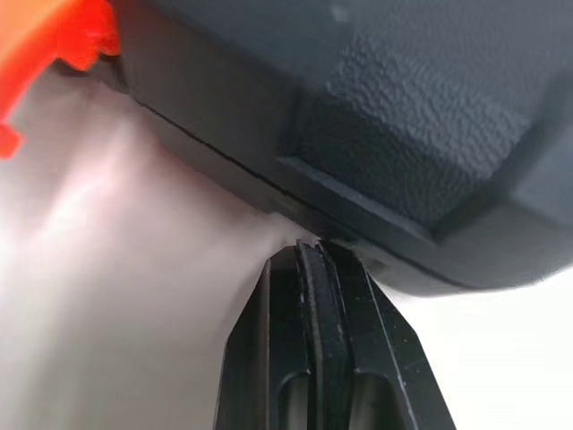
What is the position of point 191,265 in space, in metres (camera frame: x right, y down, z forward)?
(-0.024, 0.013, 0.092)

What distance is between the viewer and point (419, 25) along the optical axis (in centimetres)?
5.1

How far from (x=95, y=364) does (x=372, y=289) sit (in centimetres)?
6.6

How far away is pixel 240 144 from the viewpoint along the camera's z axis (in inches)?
2.55

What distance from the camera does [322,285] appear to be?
6.8 centimetres

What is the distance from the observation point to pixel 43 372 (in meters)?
0.081

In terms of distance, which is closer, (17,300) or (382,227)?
(382,227)

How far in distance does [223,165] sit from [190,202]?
21 millimetres

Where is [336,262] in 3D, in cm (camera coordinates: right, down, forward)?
(1.1, 1.0, 7.5)

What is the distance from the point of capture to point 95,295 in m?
0.087

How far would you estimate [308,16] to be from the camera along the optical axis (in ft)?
0.163

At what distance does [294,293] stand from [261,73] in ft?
0.127

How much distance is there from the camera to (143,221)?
9.4 cm

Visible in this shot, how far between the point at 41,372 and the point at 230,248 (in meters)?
0.051

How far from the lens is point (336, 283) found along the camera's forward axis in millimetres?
69

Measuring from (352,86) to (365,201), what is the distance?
20 mm

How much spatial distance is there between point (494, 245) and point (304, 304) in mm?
33

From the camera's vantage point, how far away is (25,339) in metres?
0.082

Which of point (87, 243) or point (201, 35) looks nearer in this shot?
point (201, 35)

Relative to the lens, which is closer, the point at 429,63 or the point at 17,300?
the point at 429,63

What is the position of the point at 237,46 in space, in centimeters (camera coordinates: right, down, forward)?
(-0.6, -2.4, 5.1)
